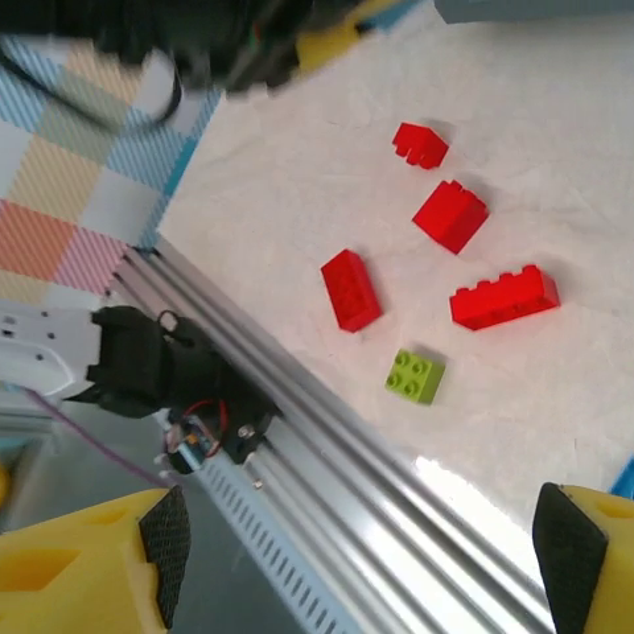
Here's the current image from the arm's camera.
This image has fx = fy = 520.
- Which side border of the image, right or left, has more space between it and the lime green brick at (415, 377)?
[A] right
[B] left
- [B]
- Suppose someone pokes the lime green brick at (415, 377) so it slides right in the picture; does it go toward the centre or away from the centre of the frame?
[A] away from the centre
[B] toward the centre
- [A]
